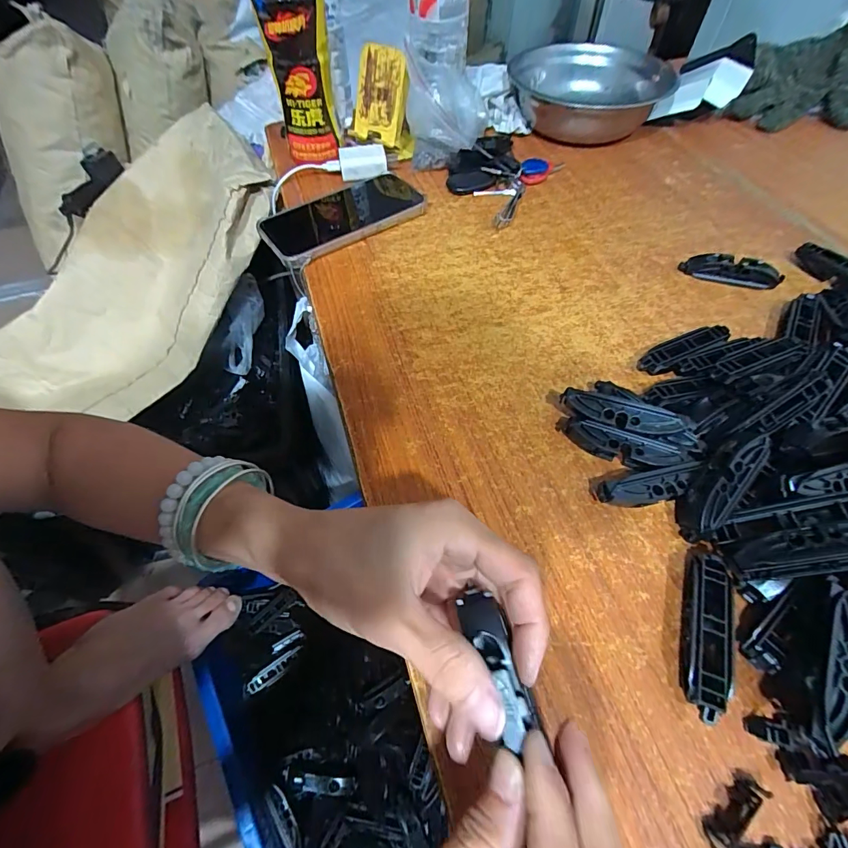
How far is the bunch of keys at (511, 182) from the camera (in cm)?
46.9
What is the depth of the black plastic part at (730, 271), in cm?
37.0
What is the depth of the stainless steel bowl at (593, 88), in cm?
52.9
